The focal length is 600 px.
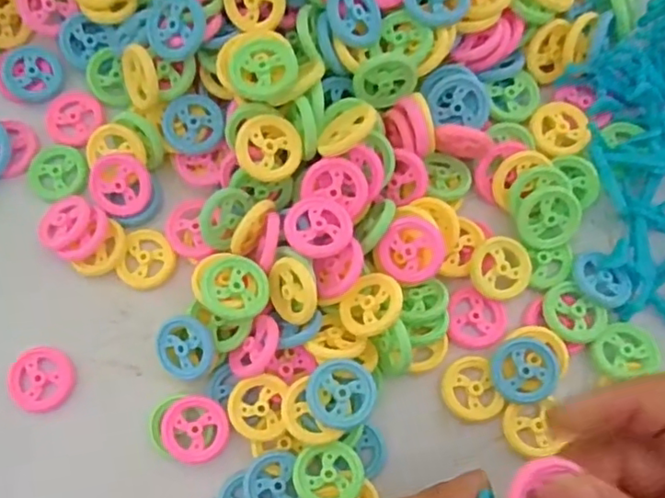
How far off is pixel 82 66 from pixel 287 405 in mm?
208

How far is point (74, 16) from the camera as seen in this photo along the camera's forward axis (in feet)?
1.031

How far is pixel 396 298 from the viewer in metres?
0.264

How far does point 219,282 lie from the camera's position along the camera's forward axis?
0.261 m

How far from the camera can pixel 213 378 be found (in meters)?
0.272

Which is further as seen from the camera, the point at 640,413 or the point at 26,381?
the point at 26,381

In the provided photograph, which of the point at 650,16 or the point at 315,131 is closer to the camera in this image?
the point at 315,131

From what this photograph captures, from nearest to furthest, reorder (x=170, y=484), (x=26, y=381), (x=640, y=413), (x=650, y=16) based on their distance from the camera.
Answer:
(x=640, y=413)
(x=26, y=381)
(x=170, y=484)
(x=650, y=16)

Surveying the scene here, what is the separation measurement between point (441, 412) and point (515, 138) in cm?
13.9

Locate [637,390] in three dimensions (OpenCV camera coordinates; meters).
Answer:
(0.094, 0.044, 0.191)

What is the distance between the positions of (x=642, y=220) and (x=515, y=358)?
9.2cm

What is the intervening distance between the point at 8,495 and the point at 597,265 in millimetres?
303

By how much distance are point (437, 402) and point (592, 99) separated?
174 mm

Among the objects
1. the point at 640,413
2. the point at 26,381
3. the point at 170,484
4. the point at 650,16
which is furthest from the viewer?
the point at 650,16

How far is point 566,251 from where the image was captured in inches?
11.91

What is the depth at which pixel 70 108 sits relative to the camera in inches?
12.14

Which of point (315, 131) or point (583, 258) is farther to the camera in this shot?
point (583, 258)

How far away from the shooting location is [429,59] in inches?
11.69

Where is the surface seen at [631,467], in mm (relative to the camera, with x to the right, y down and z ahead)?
(98, 72, 200)

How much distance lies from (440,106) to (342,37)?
58mm

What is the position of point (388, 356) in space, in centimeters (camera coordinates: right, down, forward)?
(2.5, 5.0, 27.2)

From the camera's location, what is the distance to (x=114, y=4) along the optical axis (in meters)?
0.313

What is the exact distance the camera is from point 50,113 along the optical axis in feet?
1.006
